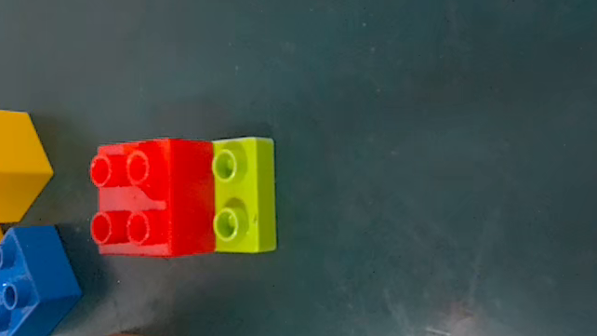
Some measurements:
<question>Is the red lego brick at <152, 177>'s width bigger than 20 millimetres?
a) Yes b) No</question>
<answer>a) Yes</answer>
<question>Estimate the distance that separates the yellow brick at <8, 166> and the red lego brick at <152, 177>.
a) 49 millimetres b) 87 millimetres</question>
<answer>b) 87 millimetres</answer>
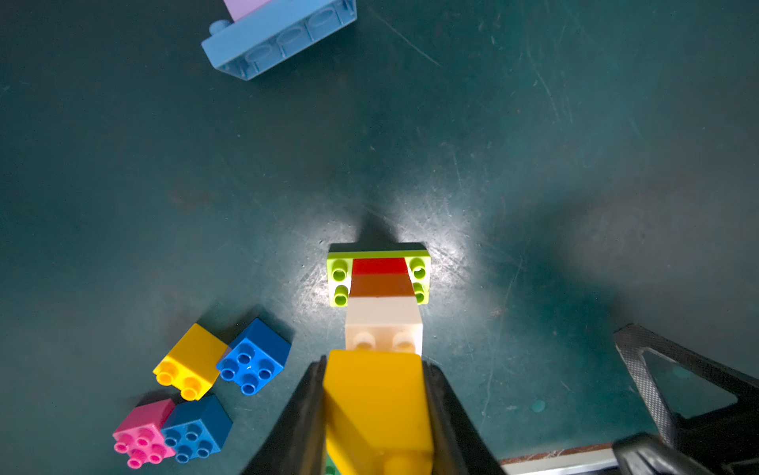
<question>Is the small yellow lego brick at <188, 371>'s width bigger than 50 millimetres?
a) No b) Yes</question>
<answer>a) No</answer>
<question>Estimate the distance that separates the pink brick at <138, 436> and the small yellow lego brick at <188, 371>.
a) 526 millimetres b) 77 millimetres c) 277 millimetres d) 146 millimetres</question>
<answer>b) 77 millimetres</answer>
